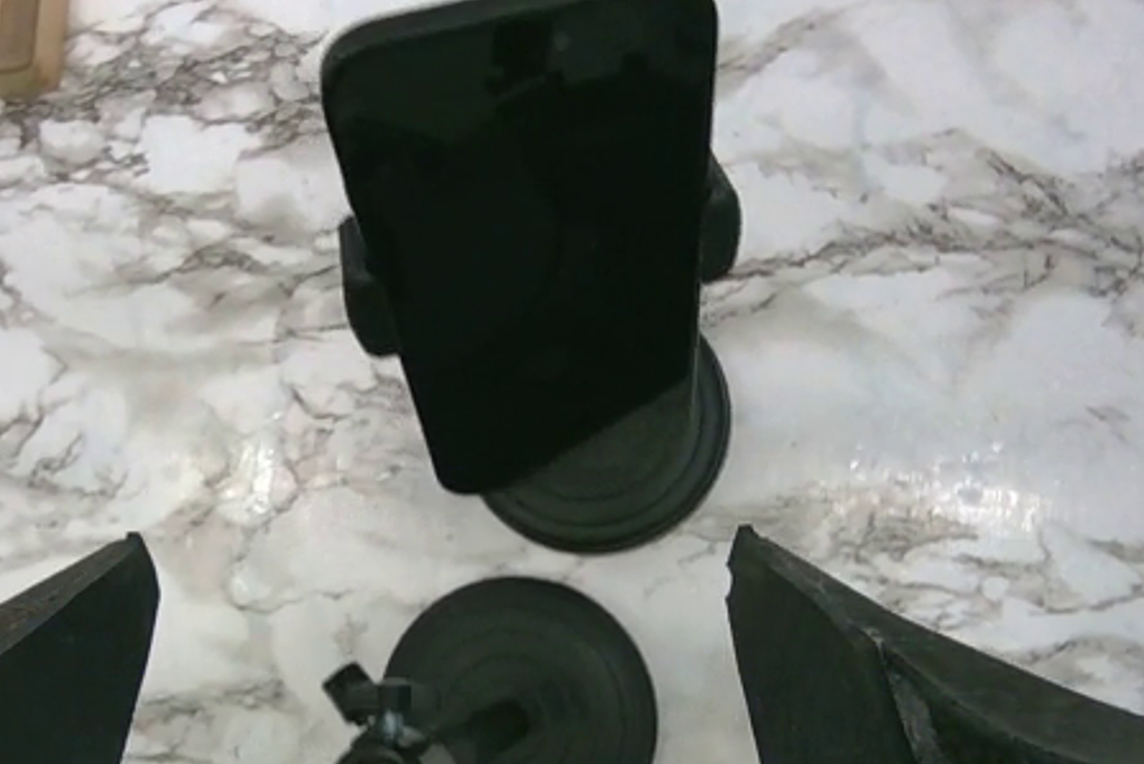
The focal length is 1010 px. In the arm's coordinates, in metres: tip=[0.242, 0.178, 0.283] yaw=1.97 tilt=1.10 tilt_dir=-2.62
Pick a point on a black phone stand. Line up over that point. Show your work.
Black phone stand: at (611, 494)
Spot straight below the gripper: (611, 620)
Error right in the picture ≈ 0.002 m
Error up in the picture ≈ 0.049 m
Picture right, in the arm's axes = (cos(yaw), sin(yaw)) = (cos(1.97), sin(1.97)) = (-0.389, 0.921)
Picture up, in the arm's axes = (-sin(yaw), cos(yaw)) = (-0.921, -0.389)
Move = error right × picture right + error up × picture up = 0.002 × (-0.389, 0.921) + 0.049 × (-0.921, -0.389) = (-0.046, -0.017) m
New position = tip + move = (0.242, 0.178) + (-0.046, -0.017) = (0.196, 0.161) m
Length of the move = √((-0.046)² + (-0.017)²) = 0.049 m
Lined up to begin with (within 0.02 m)? 0.049 ≥ 0.02, so no
